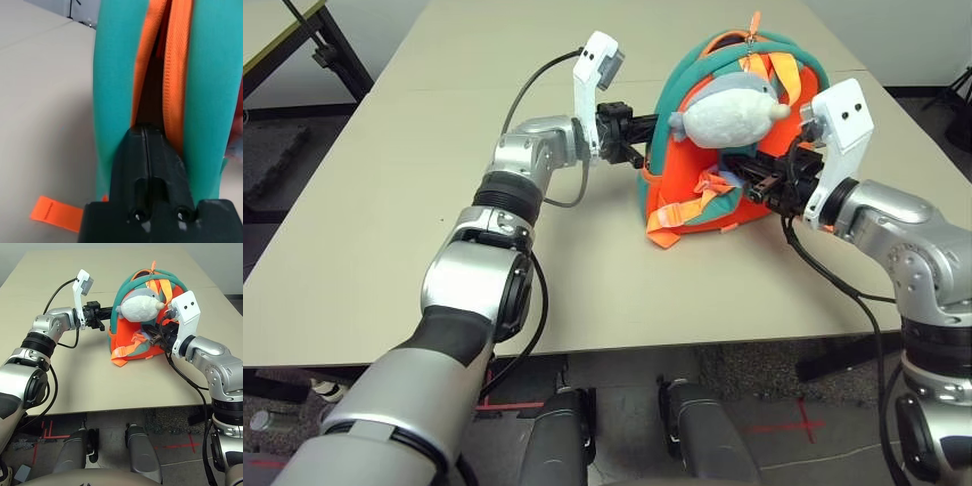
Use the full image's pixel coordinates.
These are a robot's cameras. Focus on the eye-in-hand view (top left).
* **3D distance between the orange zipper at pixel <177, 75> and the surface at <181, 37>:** 0.7 inches
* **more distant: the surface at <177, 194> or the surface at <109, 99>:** the surface at <109, 99>
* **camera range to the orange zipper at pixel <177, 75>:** 3.5 inches
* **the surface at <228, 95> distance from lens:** 3.3 inches
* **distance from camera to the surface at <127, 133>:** 4.0 inches
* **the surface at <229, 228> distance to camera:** 2.2 inches
